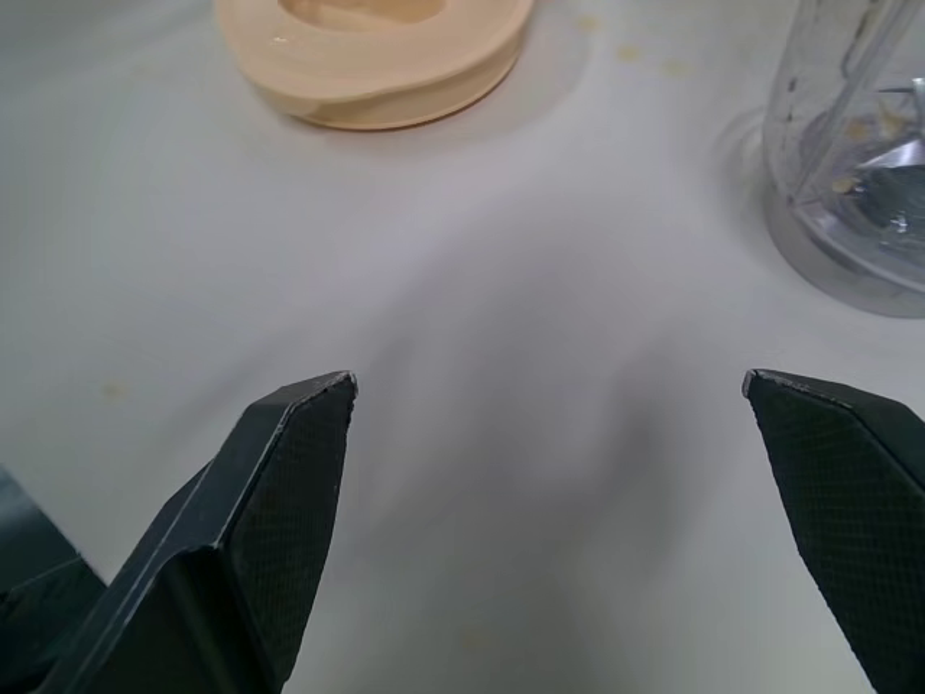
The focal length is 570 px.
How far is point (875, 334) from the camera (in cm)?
16.6
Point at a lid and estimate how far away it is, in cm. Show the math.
Location: (380, 57)
Edges: (239, 65), (512, 65)
Size in pixels = 512 - 239 = 273 px
Actual size ≈ 9.7 cm
Distance = focal length × actual size / size in pixels = 570 × 9.7 / 273 = 20.3 cm
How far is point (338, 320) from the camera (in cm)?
16.4
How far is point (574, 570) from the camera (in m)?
0.13
